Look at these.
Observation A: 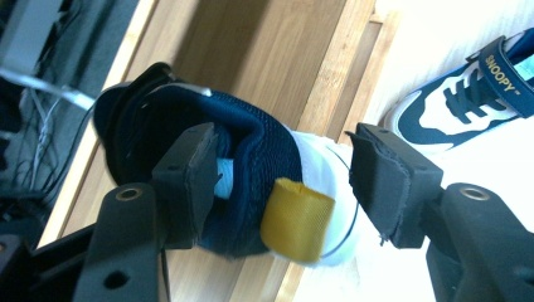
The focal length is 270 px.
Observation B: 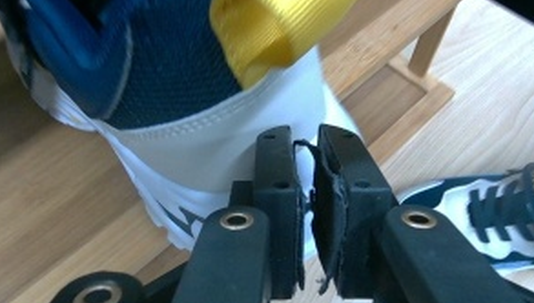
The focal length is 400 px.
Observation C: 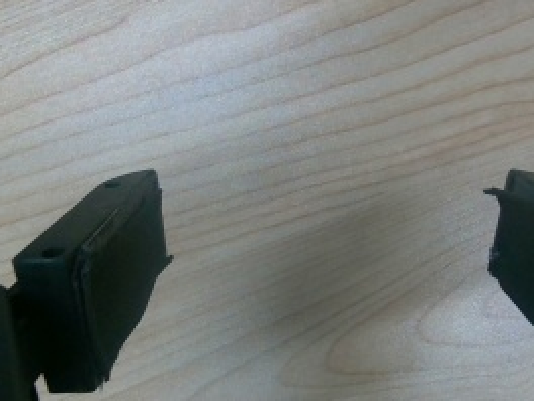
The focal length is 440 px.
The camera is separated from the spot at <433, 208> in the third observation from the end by 8 cm.
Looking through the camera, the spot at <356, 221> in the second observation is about 9 cm away.
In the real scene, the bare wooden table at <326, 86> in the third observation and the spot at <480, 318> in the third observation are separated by 9 cm, point to point.
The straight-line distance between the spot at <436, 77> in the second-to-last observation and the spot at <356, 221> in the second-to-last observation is 40 cm.
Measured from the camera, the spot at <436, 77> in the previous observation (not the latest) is 43 cm away.
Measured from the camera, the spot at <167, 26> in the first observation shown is 27 cm away.
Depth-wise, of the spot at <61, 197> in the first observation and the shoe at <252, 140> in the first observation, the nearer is the shoe at <252, 140> in the first observation.
